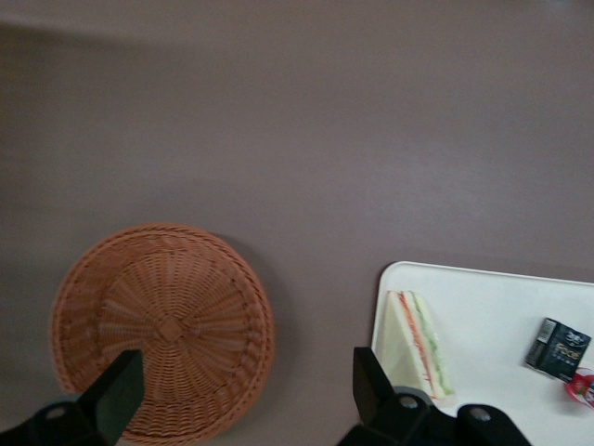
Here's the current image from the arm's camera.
How much is the distance from the basket located at x=162, y=330 to the black packet located at x=557, y=348? Report lengths in meters.

0.548 metres

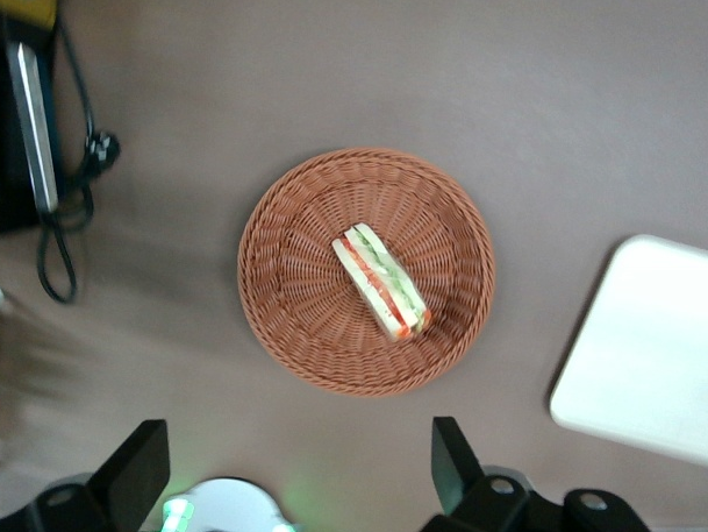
How much is the distance from the sandwich located at x=383, y=282 to the basket located at x=295, y=291? Report lengths in meters.

0.137 metres

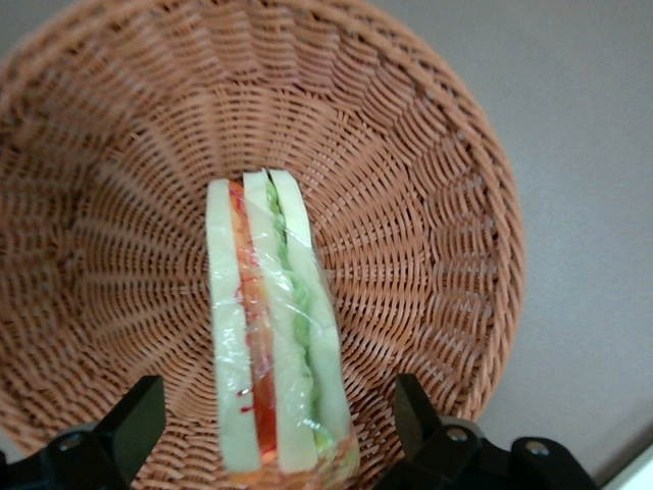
How much is the distance from the surface at x=36, y=298 to the wrapped triangular sandwich located at x=273, y=338? Report lengths in meters.

0.161 metres

